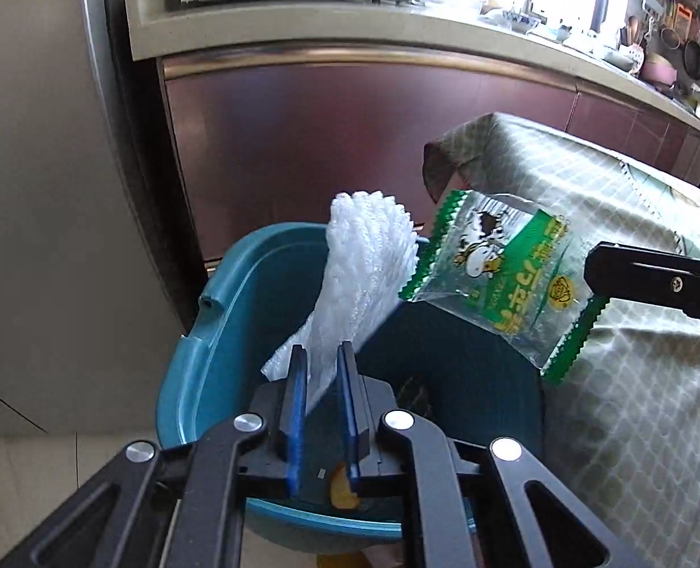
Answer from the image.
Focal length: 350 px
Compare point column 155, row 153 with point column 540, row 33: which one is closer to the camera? point column 155, row 153
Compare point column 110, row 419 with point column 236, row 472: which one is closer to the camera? point column 236, row 472
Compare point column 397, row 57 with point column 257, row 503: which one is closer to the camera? point column 257, row 503
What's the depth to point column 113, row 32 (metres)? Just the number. 0.211
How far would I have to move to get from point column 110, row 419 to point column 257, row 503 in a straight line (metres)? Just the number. 0.669
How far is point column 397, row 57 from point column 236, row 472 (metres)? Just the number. 0.435
